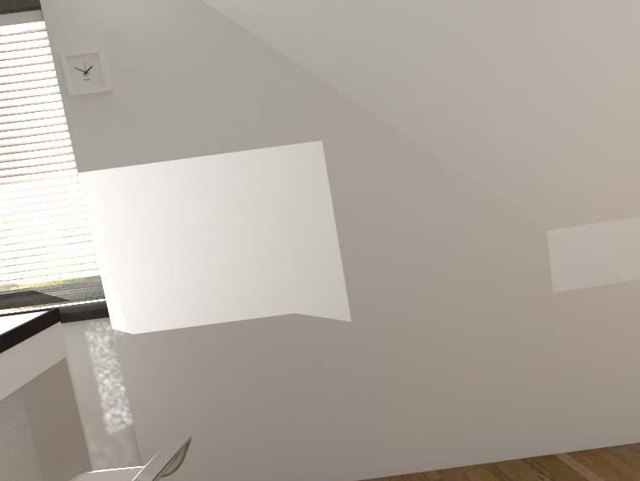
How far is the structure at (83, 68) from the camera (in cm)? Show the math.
Edges: (82, 49), (89, 93)
Physical span ≈ 19.3 cm
Span in pixels = √((89 - 82)² + (93 - 49)²) = 45 px
Focal length ≈ 730 px
Distance = focal length · physical span / span in pixels = 730 · 19.3 / 45 = 313.1 cm
